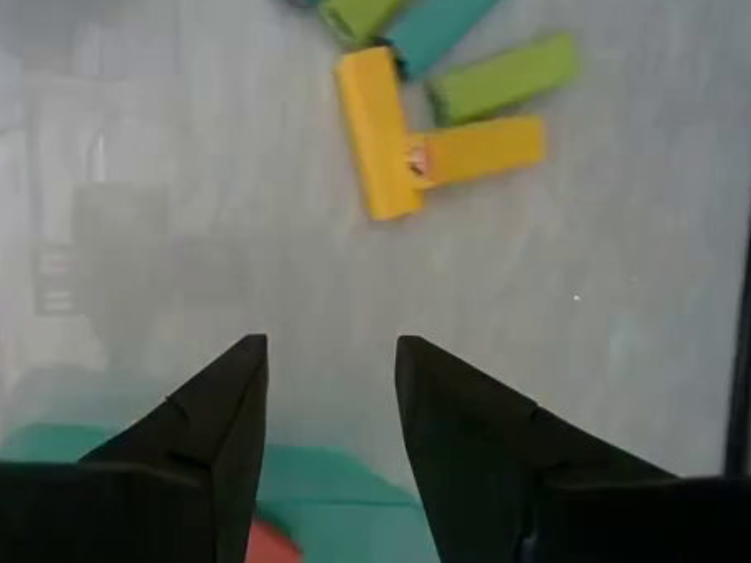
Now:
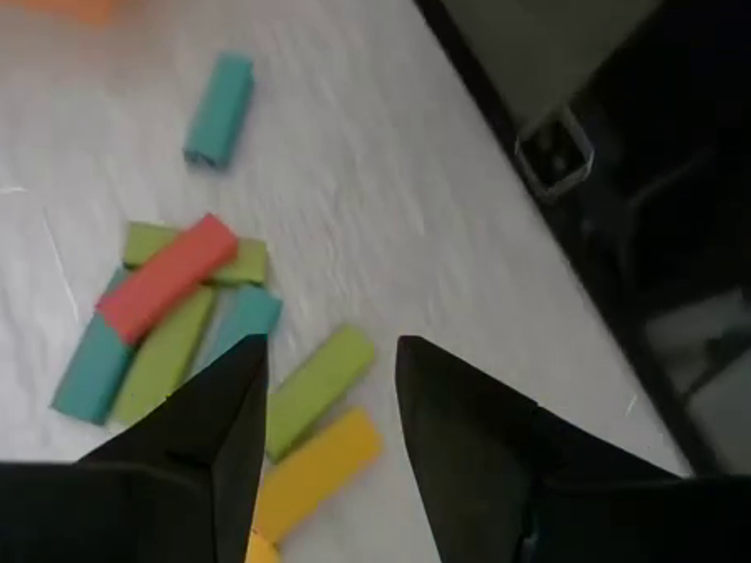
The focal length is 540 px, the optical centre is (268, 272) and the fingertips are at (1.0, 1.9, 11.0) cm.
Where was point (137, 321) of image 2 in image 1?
out of view
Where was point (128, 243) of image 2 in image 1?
out of view
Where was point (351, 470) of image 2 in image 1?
[515, 163]
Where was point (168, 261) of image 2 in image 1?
out of view
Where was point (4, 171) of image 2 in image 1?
out of view
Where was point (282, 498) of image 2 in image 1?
[454, 155]
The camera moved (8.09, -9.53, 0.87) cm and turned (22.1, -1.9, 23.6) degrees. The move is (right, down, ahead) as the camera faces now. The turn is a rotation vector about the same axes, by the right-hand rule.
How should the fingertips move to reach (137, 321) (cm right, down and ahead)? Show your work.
Match in image 1: out of view, so can't triangulate
Depth ≈ 25.0 cm
Right of the camera = (x - centre x) × depth / focal length = (137 - 268) × 25.0 / 540 = -6.1 cm
Down from the camera = (y - centre y) × depth / focal length = (321 - 272) × 25.0 / 540 = 2.3 cm
From the fingertips = (right, down, depth) - fingertips = (-6.1, 2.3, 25.0) - (1.0, 1.9, 11.0) = (-7.1, 0.4, 14.0) cm
Between the fingers? no
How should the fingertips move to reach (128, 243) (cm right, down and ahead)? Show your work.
Match in image 1: out of view, so can't triangulate
Depth ≈ 28.1 cm
Right of the camera = (x - centre x) × depth / focal length = (128 - 268) × 28.1 / 540 = -7.3 cm
Down from the camera = (y - centre y) × depth / focal length = (243 - 272) × 28.1 / 540 = -1.5 cm
From the fingertips = (right, down, depth) - fingertips = (-7.3, -1.5, 28.1) - (1.0, 1.9, 11.0) = (-8.3, -3.4, 17.1) cm
Between the fingers? no
